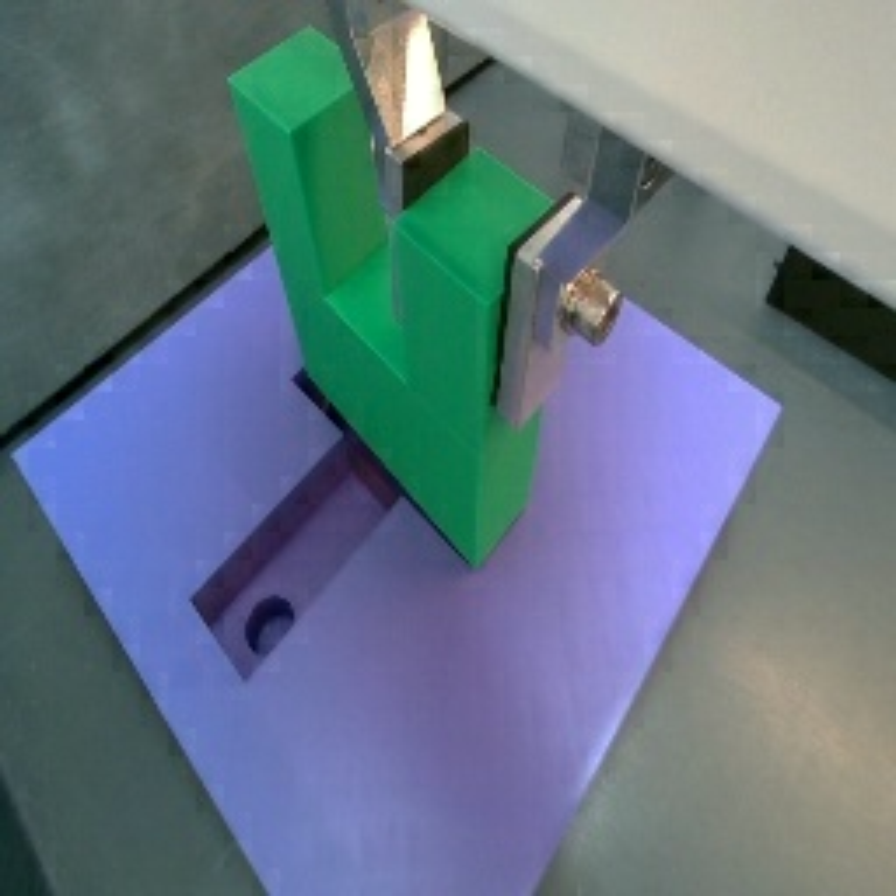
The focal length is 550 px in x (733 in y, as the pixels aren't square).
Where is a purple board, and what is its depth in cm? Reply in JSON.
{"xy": [432, 726], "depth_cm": 17.4}
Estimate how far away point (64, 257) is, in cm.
30.4
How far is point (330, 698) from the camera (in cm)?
17.9
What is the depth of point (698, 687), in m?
0.232
